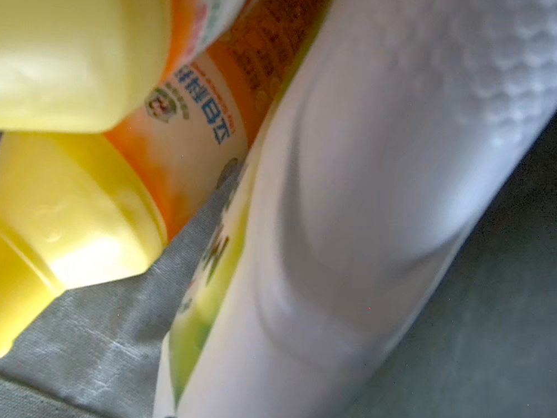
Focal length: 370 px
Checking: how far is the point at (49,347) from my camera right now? 14 cm
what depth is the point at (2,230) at 9 cm
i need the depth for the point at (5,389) 13 cm
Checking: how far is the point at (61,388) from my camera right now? 14 cm
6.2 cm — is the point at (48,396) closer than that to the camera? No
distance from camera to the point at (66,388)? 14 cm
